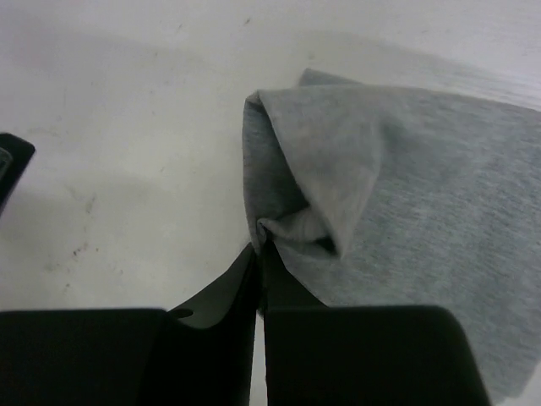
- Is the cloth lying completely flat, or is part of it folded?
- Partly folded over at one corner
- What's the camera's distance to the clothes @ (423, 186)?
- 20.5 cm.
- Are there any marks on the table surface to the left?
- Yes, the pale surface has some small dark specks and smudges on it.
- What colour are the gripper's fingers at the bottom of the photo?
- The gripper's fingers are black.
